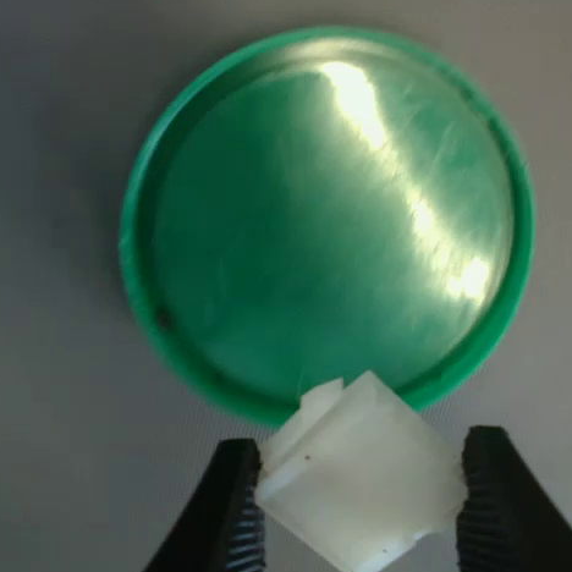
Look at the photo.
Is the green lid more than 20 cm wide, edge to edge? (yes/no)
no
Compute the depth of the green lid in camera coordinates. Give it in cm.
It's 16 cm away.
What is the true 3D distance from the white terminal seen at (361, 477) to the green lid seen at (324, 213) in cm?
About 6 cm.
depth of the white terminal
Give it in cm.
Around 12 cm.
